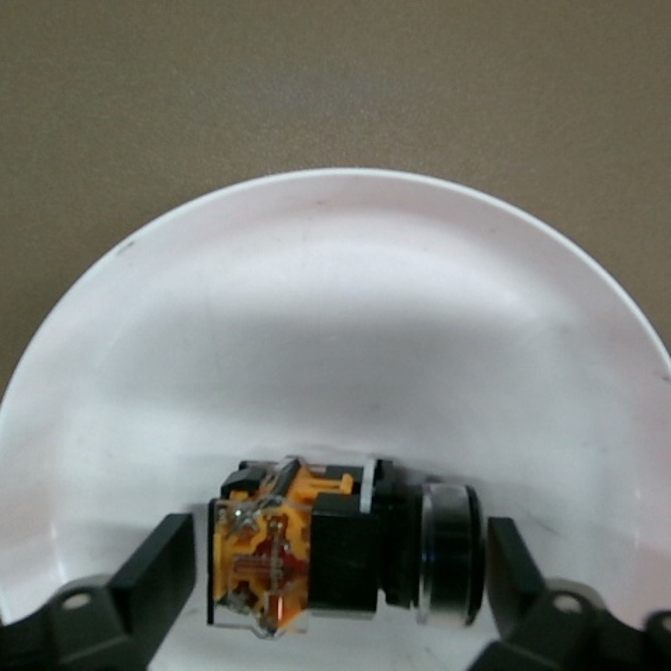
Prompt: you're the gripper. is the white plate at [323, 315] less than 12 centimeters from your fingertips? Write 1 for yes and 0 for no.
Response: 1

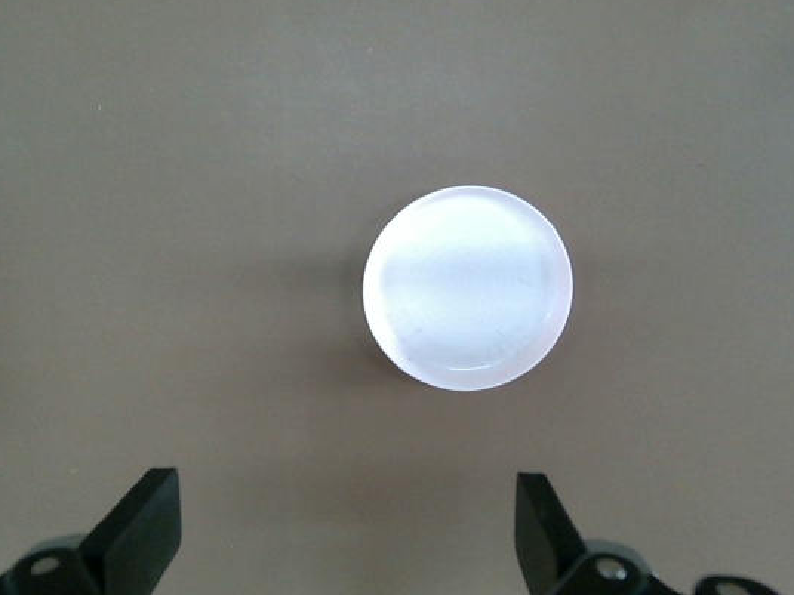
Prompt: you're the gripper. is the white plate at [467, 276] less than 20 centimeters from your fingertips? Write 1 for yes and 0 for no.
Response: 0

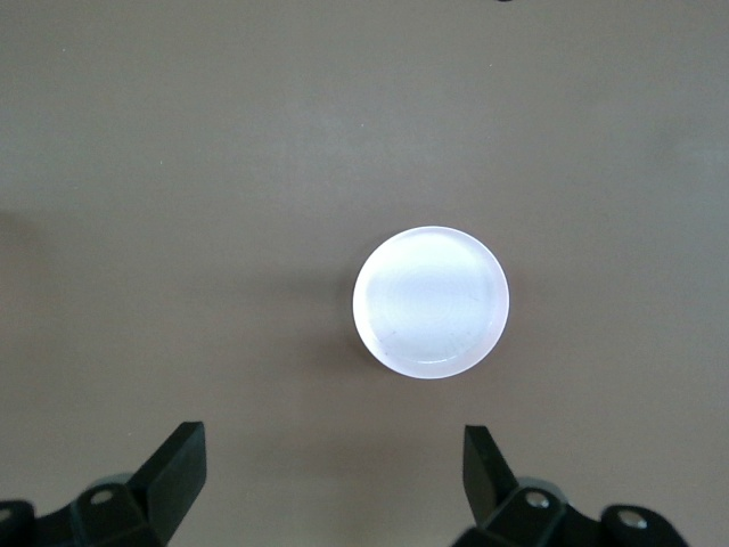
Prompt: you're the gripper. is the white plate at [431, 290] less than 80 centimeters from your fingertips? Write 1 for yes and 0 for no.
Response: 1

